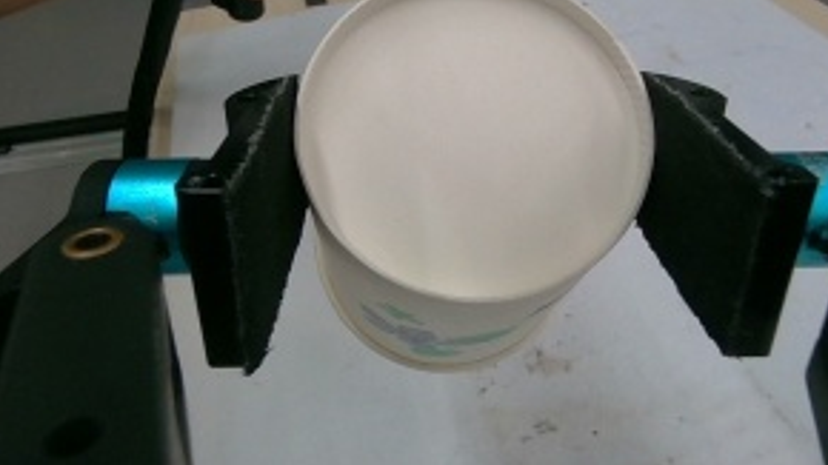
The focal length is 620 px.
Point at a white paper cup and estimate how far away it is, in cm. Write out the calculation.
Pixel: (475, 144)
Edge pixels: (328, 37), (582, 276)
Apparent size = √((582 - 328)² + (276 - 37)²) = 349 px
Actual size ≈ 5.4 cm
Distance = focal length × actual size / apparent size = 620 × 5.4 / 349 = 9.6 cm
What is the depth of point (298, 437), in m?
0.265
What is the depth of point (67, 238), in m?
0.069
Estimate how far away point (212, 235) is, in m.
0.073
